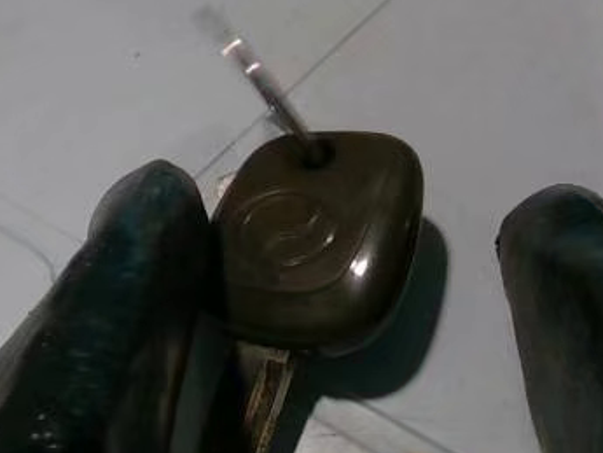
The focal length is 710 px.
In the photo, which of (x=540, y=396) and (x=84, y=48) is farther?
(x=84, y=48)

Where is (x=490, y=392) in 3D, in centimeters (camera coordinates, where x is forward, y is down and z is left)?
(9.4, 2.2, -2.5)

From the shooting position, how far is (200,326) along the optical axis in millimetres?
97

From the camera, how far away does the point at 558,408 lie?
0.088 m

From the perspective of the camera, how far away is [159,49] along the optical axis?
5.26 inches

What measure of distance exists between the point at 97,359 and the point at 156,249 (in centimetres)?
2.1

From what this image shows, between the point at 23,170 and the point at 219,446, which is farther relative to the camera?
the point at 23,170

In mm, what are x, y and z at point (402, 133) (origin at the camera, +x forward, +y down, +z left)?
(116, -15, -17)

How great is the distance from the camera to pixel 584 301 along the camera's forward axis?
0.264 ft

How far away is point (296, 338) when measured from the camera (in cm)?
9.6

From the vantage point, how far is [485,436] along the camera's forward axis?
91 millimetres

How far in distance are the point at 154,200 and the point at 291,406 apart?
0.111 feet

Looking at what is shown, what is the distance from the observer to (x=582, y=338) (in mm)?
80

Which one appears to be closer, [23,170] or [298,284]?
[298,284]

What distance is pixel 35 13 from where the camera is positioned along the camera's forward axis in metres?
0.144

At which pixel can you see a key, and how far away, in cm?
[315,238], 9.8 cm

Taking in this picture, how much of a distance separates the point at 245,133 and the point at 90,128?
0.030 m
